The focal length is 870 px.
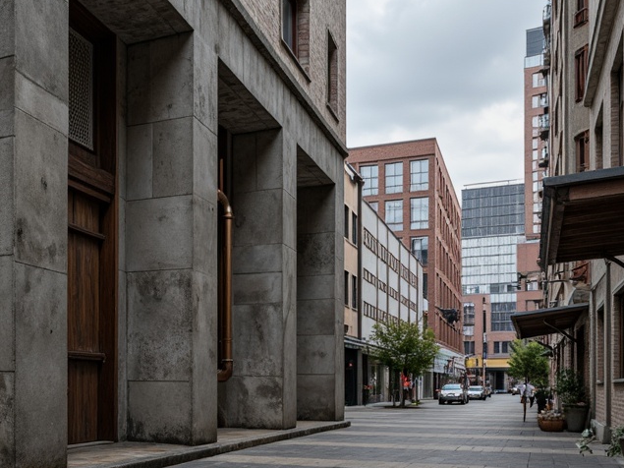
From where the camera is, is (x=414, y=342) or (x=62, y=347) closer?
(x=62, y=347)

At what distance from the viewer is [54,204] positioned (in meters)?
9.42

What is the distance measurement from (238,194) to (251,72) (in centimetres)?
325

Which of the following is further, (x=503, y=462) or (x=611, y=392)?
(x=611, y=392)

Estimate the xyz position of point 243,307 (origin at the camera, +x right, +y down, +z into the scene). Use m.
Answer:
(-1.49, 1.57, 18.87)

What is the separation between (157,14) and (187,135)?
191 cm

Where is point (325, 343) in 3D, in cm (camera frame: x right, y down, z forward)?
(36, 283, 2274)

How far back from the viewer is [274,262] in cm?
1876

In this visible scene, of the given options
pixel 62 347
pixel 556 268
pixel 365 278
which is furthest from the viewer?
pixel 365 278

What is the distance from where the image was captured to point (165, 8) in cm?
1294

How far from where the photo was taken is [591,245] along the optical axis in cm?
1171

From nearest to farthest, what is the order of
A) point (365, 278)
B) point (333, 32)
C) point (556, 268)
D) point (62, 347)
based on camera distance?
point (62, 347) < point (333, 32) < point (556, 268) < point (365, 278)

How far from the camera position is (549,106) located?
153 ft

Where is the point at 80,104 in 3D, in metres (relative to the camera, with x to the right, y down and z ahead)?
(-3.55, -1.98, 13.23)

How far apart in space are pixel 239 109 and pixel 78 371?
7120 mm

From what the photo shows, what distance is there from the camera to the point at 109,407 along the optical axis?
1327 centimetres

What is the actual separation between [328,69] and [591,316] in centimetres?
995

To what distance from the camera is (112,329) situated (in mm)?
13359

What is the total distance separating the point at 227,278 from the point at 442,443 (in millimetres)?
5253

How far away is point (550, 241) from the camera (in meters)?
10.1

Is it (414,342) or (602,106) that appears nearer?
(602,106)

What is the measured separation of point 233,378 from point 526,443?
6159 millimetres

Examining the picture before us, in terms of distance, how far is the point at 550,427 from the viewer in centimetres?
2265
